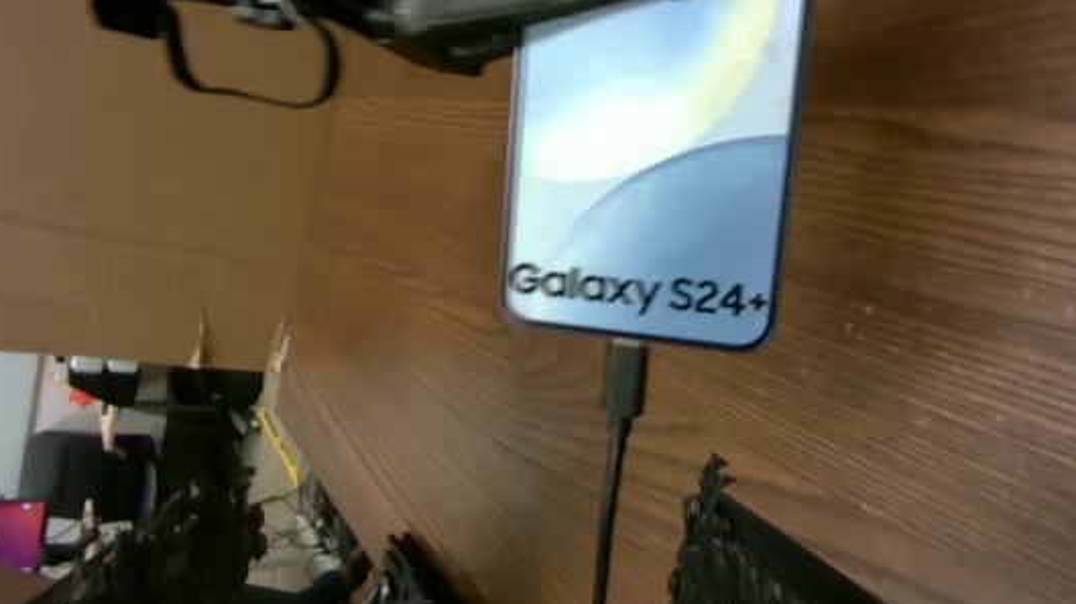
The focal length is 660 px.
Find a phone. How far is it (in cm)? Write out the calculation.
Location: (660, 78)
Opposite edges: (512, 104), (791, 135)
Size in pixels = sqrt((791 - 512)**2 + (135 - 104)**2) = 281 px
True size ~ 7.4 cm
Depth = focal length * true size / size in pixels = 660 * 7.4 / 281 = 17.4 cm
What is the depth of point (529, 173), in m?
0.189
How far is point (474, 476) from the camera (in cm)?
49.2
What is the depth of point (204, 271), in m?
0.815
